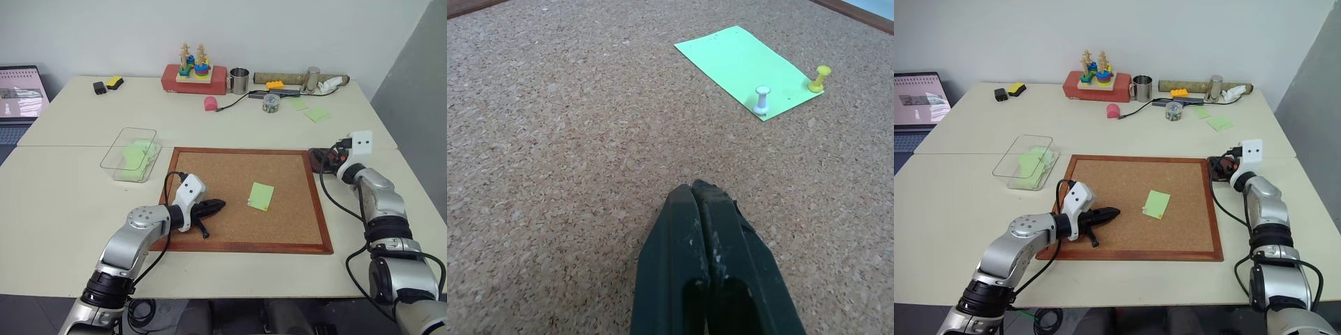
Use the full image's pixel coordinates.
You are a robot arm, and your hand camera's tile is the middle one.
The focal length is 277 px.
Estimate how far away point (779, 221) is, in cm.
10.5
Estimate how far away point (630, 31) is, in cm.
16.5
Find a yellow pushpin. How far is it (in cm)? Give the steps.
Pixel: (820, 78)
Opposite edges: (813, 92), (826, 66)
Size in the image = √((826 − 813)² + (92 − 66)²) = 29 px
Actual size ≈ 1.5 cm
Distance from the camera = focal length × actual size / size in the image = 277 × 1.5 / 29 = 14.3 cm
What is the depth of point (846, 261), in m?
0.099
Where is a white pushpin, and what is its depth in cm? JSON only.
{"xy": [761, 99], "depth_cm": 13.0}
